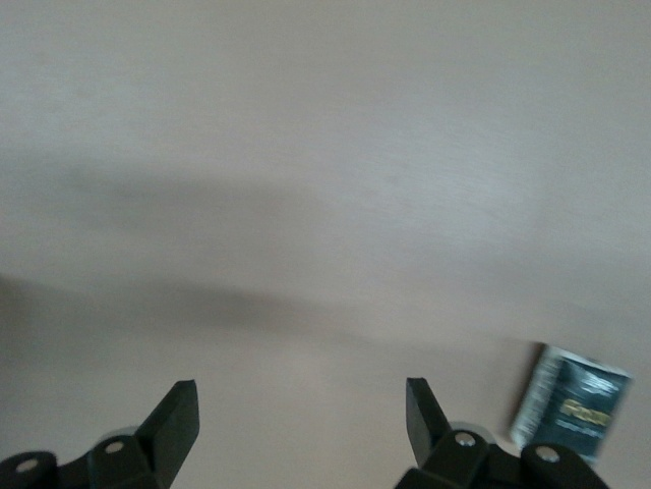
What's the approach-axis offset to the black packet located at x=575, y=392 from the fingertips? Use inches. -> 3.7 inches more.
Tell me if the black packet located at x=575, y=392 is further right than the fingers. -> Yep
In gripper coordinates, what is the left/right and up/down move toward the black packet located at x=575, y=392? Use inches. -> It's 7.1 inches to the right and 2.0 inches down in the gripper's frame.
